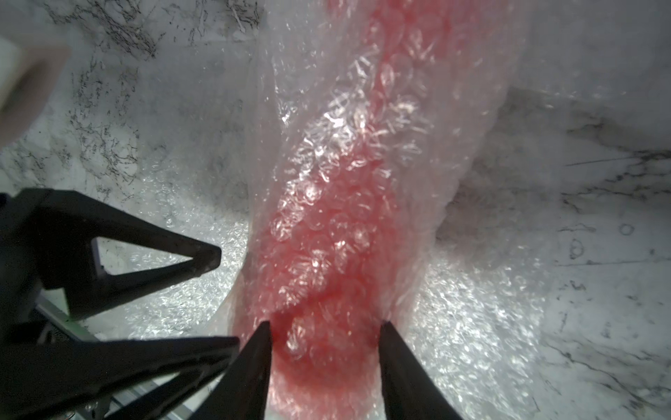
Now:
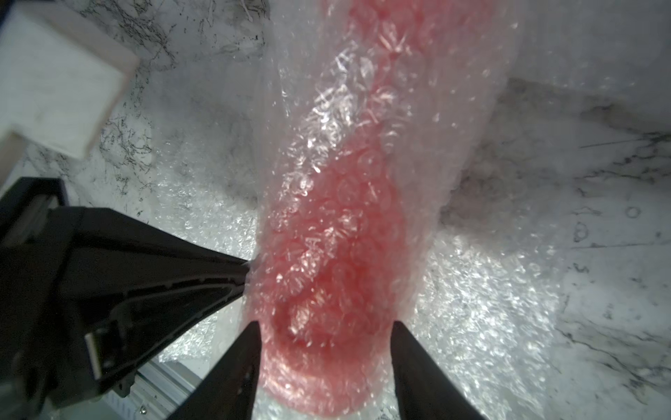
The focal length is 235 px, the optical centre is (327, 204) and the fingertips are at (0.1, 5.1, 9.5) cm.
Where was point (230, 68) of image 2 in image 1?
[221, 78]
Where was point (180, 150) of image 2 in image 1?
[166, 160]
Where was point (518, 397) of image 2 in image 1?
[500, 412]
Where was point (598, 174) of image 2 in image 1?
[591, 191]
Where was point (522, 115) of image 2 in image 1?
[512, 128]
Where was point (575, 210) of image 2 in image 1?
[569, 227]
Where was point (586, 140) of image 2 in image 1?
[579, 157]
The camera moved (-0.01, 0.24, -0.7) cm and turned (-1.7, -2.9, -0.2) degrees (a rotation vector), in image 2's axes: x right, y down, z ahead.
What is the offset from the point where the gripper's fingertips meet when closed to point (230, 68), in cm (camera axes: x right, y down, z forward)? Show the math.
In image 1: (221, 78)
Lens distortion: small
Without the rotation = (221, 78) rotated by (1.7, 2.9, 0.2) degrees = (234, 71)
Disparity in x = 234 - 230 = 4 px, too small to triangulate
Depth by eye ≈ 19.6 cm
Right of the camera ≈ -8.1 cm
Down from the camera ≈ -10.6 cm
Offset = (right, down, depth) - fingertips = (-8.1, -10.6, 19.6) - (0.1, 5.1, 9.5) = (-8.2, -15.7, 10.1) cm
Would the fingertips close on that exact spot? no
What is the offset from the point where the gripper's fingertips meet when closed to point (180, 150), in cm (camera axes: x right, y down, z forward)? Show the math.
In image 1: (166, 160)
Lens distortion: small
Without the rotation = (166, 160) rotated by (1.7, 2.9, 0.2) degrees = (182, 154)
Disparity in y = 154 - 150 = 4 px, too small to triangulate
Depth by eye ≈ 22.7 cm
Right of the camera ≈ -14.2 cm
Down from the camera ≈ -4.9 cm
Offset = (right, down, depth) - fingertips = (-14.2, -4.9, 22.7) - (0.1, 5.1, 9.5) = (-14.3, -10.0, 13.2) cm
Would the fingertips close on that exact spot? no
